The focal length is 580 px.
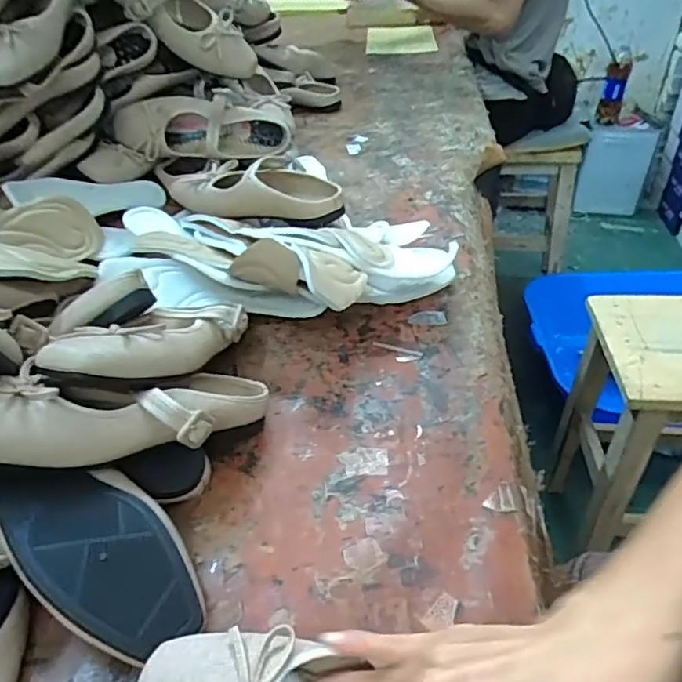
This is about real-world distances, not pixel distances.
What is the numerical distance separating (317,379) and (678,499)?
0.314 metres

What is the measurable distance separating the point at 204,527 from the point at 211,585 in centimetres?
5.0

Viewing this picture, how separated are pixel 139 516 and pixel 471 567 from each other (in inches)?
8.72

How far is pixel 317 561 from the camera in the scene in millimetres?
399

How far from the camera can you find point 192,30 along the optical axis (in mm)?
821

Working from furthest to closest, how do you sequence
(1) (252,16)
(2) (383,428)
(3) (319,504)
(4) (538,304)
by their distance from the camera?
1. (4) (538,304)
2. (1) (252,16)
3. (2) (383,428)
4. (3) (319,504)

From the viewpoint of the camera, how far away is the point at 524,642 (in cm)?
26.1

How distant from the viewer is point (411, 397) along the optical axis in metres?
0.517

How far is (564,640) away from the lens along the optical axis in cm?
25.5

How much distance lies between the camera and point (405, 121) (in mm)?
1010

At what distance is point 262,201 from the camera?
68.7 cm

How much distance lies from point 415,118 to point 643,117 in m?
1.544

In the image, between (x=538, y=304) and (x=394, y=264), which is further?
(x=538, y=304)

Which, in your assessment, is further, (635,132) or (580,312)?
(635,132)

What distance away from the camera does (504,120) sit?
131.1 cm

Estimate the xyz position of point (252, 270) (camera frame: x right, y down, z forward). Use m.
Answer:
(-0.087, -0.068, 0.566)

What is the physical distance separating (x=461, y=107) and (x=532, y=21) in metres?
0.353

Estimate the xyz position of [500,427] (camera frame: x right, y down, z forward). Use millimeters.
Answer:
(133, 72, 483)

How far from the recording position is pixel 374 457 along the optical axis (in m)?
0.469

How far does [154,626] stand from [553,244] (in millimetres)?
1406

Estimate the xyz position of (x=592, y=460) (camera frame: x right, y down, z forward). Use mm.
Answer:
(454, 216, 1049)

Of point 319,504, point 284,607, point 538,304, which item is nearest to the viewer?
point 284,607
